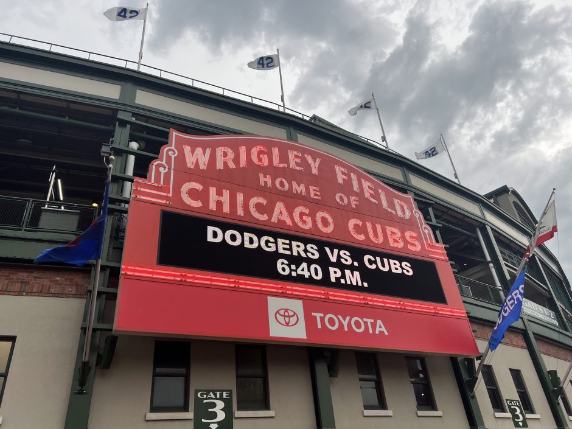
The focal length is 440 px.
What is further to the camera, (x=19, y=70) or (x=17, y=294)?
(x=19, y=70)

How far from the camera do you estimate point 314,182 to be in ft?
44.5

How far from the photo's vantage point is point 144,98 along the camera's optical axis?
13311mm

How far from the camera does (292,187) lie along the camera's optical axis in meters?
12.9

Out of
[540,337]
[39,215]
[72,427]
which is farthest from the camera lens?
[540,337]

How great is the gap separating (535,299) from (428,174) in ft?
40.3

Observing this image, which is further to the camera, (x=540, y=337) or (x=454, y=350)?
(x=540, y=337)

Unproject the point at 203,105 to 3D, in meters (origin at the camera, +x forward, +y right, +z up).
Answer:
(14.34, -2.71, 3.58)

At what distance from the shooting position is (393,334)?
446 inches

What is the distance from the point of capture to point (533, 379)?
15.9 meters

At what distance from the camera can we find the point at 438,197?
1894 centimetres

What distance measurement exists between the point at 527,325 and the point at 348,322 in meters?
10.2

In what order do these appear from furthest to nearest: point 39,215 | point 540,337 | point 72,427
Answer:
point 540,337
point 39,215
point 72,427

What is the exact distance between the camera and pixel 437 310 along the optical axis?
1277 cm

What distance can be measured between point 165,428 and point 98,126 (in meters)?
8.36

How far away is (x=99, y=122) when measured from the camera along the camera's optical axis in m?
13.2

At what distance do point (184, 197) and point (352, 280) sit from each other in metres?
4.93

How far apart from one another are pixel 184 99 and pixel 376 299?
857 centimetres

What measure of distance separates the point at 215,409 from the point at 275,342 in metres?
1.83

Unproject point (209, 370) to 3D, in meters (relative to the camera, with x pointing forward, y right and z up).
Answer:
(9.70, -1.71, -3.46)

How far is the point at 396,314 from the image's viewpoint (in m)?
11.8

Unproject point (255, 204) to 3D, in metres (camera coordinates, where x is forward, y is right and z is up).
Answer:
(11.75, -0.81, 0.28)

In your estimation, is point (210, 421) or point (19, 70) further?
point (19, 70)
